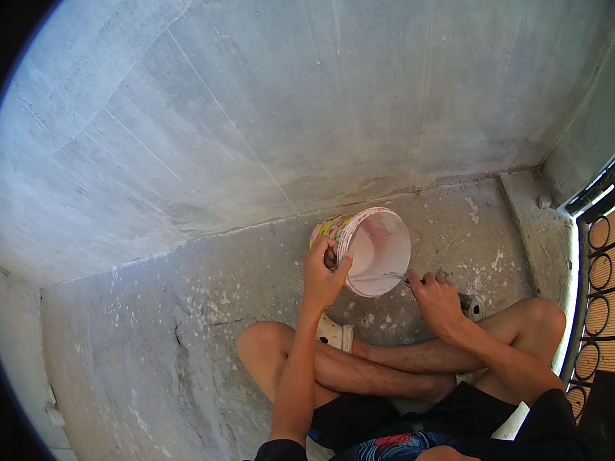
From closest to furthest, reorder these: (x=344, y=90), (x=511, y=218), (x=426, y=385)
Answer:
(x=344, y=90) < (x=426, y=385) < (x=511, y=218)

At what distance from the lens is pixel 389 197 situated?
60.5 centimetres

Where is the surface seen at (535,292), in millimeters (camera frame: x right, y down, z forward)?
(583, 163, 385)

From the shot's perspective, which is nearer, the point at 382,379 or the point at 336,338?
the point at 382,379

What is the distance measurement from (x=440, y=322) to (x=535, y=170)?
60.8 cm

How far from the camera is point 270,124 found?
36.8 centimetres

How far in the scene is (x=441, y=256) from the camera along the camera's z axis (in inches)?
20.72

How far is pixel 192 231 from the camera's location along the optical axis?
71.5 cm

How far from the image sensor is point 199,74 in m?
0.257

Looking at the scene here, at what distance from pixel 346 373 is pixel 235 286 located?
0.425 metres

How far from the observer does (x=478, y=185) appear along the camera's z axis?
21.06 inches

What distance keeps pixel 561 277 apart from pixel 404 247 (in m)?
0.501

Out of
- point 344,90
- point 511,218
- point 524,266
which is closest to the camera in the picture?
point 344,90

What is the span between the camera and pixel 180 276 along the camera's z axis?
2.510ft

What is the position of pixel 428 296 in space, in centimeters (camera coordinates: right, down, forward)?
(19.8, 11.1, 34.6)

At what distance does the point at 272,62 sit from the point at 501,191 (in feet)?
2.184

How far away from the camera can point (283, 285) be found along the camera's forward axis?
641 millimetres

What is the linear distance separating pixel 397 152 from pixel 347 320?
416mm

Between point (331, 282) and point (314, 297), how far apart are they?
0.126ft

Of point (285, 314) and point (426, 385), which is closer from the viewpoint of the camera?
point (426, 385)

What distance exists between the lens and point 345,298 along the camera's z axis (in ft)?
1.895

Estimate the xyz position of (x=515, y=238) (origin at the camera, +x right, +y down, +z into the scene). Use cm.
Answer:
(56.3, 2.0, 46.2)

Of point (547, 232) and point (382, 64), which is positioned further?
point (547, 232)
